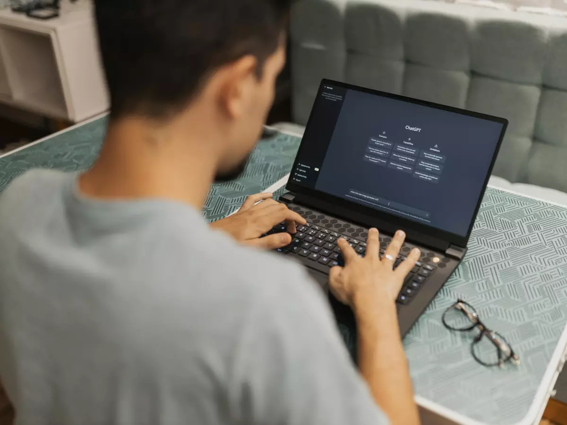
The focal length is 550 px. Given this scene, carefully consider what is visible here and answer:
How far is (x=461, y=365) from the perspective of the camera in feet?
2.54

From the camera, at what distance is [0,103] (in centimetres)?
321

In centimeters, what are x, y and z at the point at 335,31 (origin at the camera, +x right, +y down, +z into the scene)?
(16, -56, 168)

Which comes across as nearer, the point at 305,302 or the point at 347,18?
the point at 305,302

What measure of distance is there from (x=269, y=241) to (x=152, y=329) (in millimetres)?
475

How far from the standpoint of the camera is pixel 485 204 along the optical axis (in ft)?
3.82

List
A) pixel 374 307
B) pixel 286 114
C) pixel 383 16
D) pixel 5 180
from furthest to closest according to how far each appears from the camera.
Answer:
pixel 286 114
pixel 383 16
pixel 5 180
pixel 374 307

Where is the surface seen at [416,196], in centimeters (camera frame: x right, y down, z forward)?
(25, -3, 101)

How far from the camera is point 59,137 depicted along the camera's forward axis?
148 centimetres

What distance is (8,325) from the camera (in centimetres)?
60

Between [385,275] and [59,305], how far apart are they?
1.60 ft

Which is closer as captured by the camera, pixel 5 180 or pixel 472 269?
pixel 472 269

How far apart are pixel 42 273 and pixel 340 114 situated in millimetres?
708

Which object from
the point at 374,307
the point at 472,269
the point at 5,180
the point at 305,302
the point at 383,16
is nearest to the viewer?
the point at 305,302

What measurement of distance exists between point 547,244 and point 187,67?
2.56 ft

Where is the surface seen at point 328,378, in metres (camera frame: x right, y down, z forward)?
(0.04, 0.16, 0.51)

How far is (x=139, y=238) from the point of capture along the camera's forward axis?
52 cm

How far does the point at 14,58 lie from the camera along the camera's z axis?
2428 mm

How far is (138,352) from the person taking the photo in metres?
0.49

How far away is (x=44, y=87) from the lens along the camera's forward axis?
2578mm

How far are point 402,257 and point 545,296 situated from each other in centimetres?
24

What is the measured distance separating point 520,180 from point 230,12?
1.26 metres

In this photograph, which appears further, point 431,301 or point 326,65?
point 326,65
